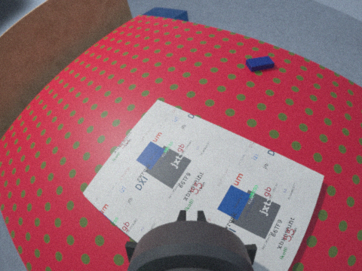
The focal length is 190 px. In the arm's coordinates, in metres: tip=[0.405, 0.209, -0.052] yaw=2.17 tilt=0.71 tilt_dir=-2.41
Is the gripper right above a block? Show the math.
Block: at (259, 63)
Spot straight below the gripper: (194, 219)
Error right in the picture ≈ 0.106 m
Error up in the picture ≈ 0.241 m
Picture right, in the arm's axes = (cos(yaw), sin(yaw)) = (cos(2.17), sin(2.17)) = (-0.564, 0.826)
Picture up, in the arm's axes = (-sin(yaw), cos(yaw)) = (-0.826, -0.564)
Move = error right × picture right + error up × picture up = 0.106 × (-0.564, 0.826) + 0.241 × (-0.826, -0.564) = (-0.259, -0.048) m
New position = tip + move = (0.405, 0.209) + (-0.259, -0.048) = (0.146, 0.161) m
Length of the move = √((-0.259)² + (-0.048)²) = 0.263 m
Lined up (within 0.02 m)? 0.263 ≥ 0.02, so no
